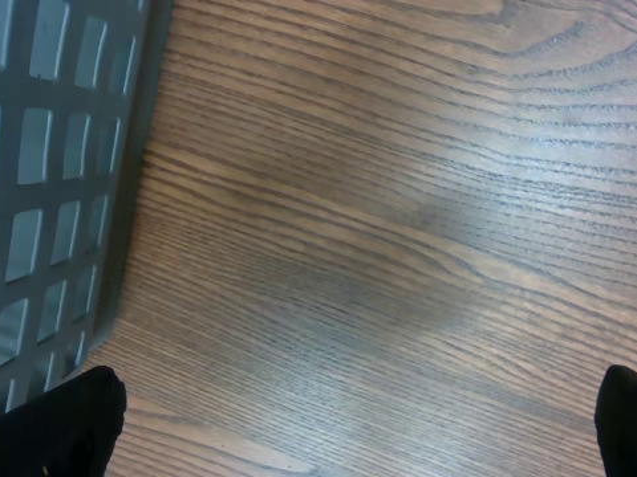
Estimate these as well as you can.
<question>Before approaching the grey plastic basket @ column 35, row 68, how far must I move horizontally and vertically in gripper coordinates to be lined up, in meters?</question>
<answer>0.107 m left, 0.061 m up</answer>
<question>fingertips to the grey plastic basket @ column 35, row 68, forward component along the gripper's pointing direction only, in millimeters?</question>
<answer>~85 mm</answer>
